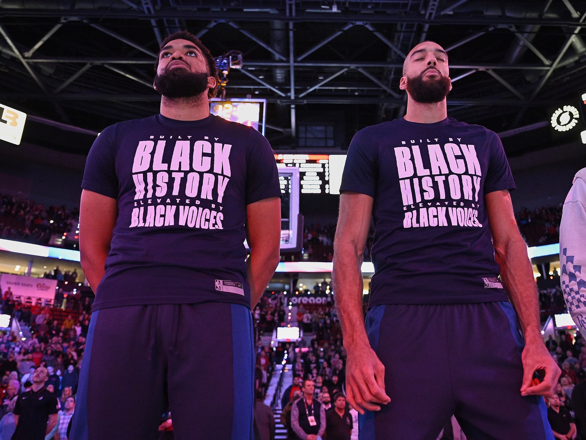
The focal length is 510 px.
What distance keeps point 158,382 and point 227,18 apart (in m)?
13.8

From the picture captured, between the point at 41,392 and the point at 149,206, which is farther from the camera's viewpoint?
the point at 41,392

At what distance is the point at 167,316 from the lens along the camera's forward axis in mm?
1807

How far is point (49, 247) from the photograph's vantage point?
923 inches

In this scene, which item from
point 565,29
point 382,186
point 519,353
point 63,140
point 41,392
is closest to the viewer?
point 519,353

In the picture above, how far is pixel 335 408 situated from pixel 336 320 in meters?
13.5

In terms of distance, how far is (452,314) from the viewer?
1.86 m

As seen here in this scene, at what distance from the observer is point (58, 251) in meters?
23.6

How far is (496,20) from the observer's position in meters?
14.0

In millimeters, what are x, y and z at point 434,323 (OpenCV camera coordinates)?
(512, 374, 1851)

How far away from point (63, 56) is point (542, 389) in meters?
20.4

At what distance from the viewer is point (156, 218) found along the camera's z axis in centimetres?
199

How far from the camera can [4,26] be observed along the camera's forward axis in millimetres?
18529

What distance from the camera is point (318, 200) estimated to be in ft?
92.5

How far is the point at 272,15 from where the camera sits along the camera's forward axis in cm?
1398

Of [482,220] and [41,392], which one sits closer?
[482,220]

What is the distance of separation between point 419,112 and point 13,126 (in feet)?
62.9

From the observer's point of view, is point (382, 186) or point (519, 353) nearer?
point (519, 353)

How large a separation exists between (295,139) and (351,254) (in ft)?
76.2

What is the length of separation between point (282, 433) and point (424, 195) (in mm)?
10426

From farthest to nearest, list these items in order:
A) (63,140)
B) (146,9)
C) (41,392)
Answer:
1. (63,140)
2. (146,9)
3. (41,392)

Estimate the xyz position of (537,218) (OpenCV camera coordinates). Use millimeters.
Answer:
(11646, -95, 24329)

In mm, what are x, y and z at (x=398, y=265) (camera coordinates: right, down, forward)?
(415, 176, 2003)
